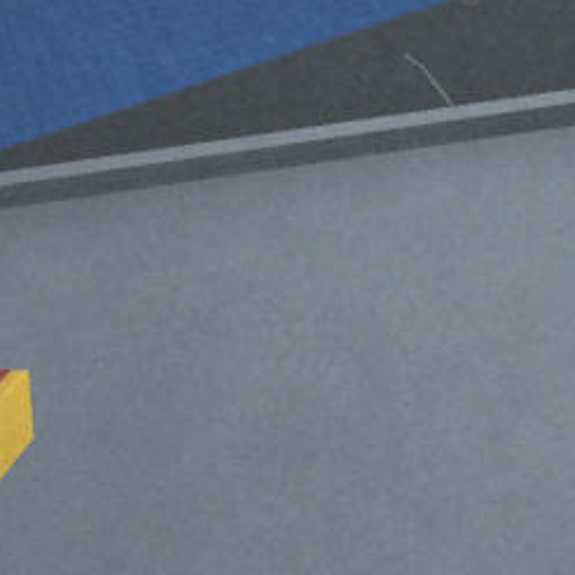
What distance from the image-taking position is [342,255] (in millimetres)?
284

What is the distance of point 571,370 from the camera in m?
0.250

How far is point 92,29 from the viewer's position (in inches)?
78.63

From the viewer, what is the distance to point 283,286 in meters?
0.280

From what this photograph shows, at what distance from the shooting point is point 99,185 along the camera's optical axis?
31.0 cm

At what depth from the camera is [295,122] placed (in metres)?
0.325

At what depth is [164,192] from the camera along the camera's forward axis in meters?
0.309

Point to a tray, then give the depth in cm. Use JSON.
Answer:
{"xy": [386, 485], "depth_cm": 23.9}

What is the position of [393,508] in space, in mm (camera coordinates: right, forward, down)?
(23, 236, 47)

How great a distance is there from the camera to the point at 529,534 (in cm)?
22.7
